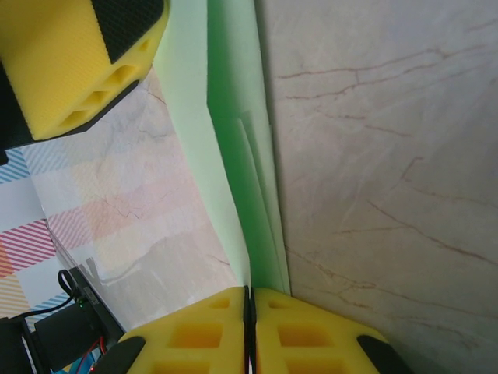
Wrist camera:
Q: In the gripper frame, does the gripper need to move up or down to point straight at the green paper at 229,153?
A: up
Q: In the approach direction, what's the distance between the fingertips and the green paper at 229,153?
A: 0.011 m
